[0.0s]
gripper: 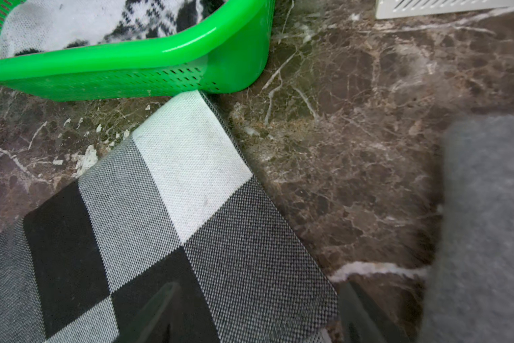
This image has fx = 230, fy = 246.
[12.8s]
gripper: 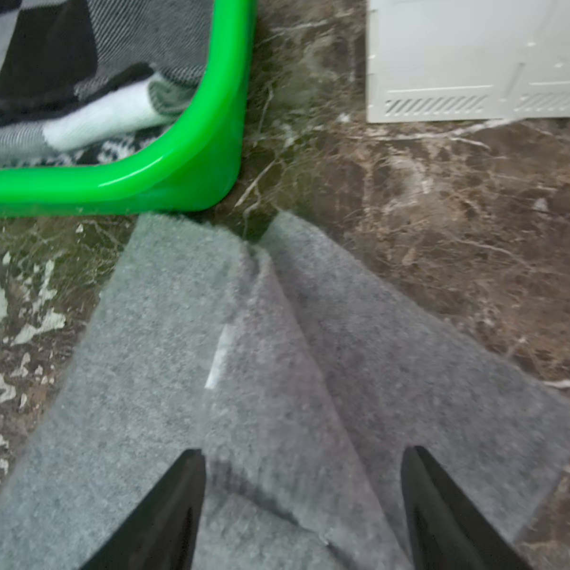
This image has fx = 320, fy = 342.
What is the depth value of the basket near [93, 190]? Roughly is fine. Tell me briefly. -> 14 cm, roughly.
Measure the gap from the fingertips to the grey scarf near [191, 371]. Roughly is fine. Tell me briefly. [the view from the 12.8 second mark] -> It measures 10 cm.
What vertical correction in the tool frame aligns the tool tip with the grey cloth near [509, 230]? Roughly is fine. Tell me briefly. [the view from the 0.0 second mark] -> Go 1 cm up.
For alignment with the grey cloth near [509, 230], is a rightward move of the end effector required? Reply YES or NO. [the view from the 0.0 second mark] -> YES
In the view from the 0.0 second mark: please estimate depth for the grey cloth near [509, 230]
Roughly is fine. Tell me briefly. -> I'd estimate 11 cm.
